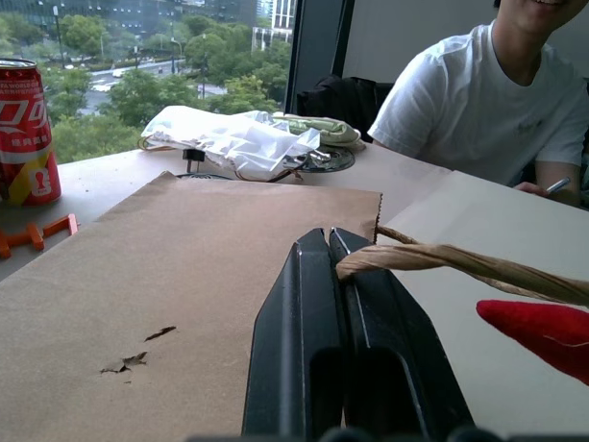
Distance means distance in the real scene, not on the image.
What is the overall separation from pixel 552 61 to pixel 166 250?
978mm

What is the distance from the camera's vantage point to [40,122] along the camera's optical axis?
39.5 cm

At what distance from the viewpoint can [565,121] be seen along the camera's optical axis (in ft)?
2.77

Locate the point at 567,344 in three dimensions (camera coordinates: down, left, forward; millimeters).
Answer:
(30, -66, 90)

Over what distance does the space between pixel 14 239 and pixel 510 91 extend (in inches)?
36.42

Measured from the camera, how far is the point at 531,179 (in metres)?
0.90

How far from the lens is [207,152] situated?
533 mm

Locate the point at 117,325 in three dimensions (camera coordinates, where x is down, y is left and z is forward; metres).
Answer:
(0.040, 0.068, 0.145)

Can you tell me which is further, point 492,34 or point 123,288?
point 492,34

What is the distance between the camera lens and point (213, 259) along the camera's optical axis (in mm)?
180

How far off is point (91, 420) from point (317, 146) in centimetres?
52.3

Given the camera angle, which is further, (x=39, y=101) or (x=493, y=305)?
(x=39, y=101)

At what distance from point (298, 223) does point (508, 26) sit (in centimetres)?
83.5

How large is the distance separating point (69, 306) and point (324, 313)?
13.3 cm

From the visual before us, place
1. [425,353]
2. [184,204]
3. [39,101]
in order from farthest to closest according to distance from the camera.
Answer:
1. [39,101]
2. [184,204]
3. [425,353]

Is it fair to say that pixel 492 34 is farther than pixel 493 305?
Yes

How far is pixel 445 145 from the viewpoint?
2.811ft

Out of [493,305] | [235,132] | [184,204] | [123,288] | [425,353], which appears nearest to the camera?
[425,353]

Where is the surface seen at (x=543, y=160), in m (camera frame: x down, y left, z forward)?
(-0.138, -0.572, 0.859)

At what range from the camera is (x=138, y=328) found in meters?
0.14

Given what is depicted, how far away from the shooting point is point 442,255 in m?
0.07

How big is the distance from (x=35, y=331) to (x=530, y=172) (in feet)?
3.35

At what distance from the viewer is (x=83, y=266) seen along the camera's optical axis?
17.7 cm
